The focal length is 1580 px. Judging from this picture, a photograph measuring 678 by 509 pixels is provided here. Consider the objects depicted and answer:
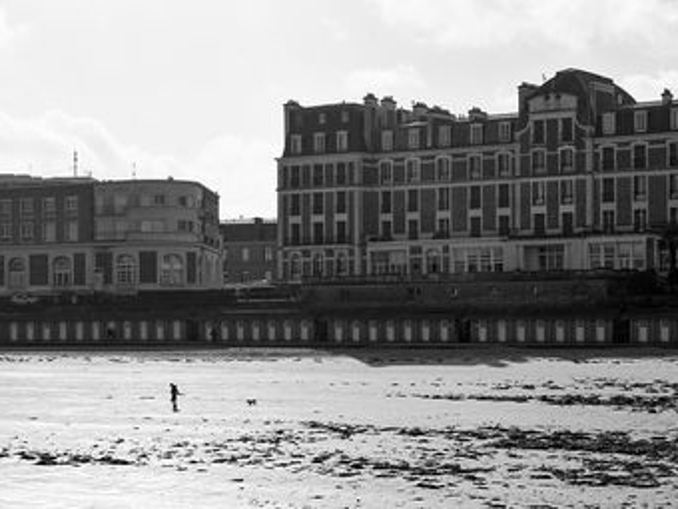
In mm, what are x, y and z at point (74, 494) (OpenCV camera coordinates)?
(-5626, 5095, 33545)

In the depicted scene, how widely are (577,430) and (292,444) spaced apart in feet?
27.7

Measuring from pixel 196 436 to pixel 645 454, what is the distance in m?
13.3

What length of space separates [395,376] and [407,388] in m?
9.13

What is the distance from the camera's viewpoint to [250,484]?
3470 cm

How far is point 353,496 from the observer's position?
108 feet

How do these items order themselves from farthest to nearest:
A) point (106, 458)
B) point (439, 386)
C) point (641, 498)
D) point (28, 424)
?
point (439, 386) > point (28, 424) > point (106, 458) > point (641, 498)

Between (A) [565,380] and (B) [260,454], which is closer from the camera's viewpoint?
(B) [260,454]

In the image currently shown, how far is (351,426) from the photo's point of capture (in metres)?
47.4

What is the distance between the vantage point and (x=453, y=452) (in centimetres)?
3987

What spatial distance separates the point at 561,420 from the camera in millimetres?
47937

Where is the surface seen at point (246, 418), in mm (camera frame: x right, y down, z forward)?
(-3009, 5305, 51163)

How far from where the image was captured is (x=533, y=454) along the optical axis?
39.0 m

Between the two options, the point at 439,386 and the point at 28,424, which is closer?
the point at 28,424

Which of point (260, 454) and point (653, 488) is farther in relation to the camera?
point (260, 454)

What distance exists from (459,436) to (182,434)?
823 cm

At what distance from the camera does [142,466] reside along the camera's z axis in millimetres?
37928

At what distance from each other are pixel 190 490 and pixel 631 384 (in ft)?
113

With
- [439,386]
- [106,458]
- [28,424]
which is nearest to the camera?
[106,458]

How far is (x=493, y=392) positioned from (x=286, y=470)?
25.8m

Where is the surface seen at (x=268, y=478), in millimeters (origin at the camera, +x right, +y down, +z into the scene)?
(-1596, 5034, 35550)

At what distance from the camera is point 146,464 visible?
38.3m

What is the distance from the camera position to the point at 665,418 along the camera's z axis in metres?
48.0
